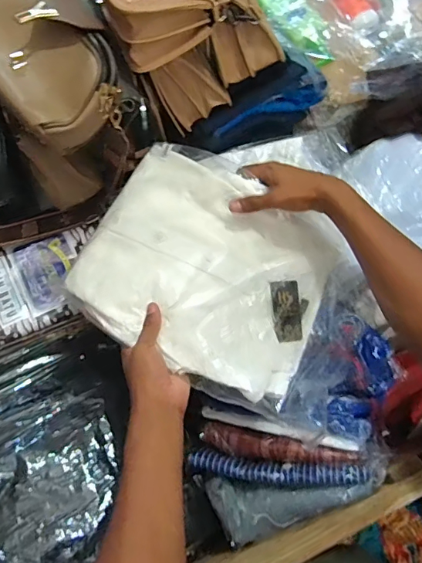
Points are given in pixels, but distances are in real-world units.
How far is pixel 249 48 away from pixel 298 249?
28.9cm

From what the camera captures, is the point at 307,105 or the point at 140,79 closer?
the point at 140,79

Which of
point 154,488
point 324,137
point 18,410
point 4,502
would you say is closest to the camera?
point 154,488

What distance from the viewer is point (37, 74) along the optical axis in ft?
1.72

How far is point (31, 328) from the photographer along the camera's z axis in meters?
0.68

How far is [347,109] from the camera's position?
0.74m

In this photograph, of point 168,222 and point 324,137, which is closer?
point 168,222

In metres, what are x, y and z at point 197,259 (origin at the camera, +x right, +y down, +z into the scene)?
(-0.017, -0.033, 0.604)

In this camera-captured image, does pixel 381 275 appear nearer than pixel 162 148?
Yes

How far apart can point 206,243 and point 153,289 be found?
0.297 feet

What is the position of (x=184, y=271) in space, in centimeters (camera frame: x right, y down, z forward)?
(-3.4, -1.7, 60.3)

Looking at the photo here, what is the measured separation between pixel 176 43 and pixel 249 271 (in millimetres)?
311

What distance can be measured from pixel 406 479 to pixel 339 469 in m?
0.07

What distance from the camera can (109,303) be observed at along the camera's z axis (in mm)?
602

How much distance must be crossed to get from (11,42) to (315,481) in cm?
64.9

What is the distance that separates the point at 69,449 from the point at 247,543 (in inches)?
9.64

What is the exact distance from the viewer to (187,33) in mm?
528

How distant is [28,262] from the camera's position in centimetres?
70.7

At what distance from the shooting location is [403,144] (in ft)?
2.46

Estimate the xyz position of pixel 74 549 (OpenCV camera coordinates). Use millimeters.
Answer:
(-152, 289, 575)

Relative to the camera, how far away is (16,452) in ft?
1.97

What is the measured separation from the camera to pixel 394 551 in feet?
4.21

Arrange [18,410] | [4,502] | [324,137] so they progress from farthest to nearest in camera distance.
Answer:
[324,137] → [18,410] → [4,502]
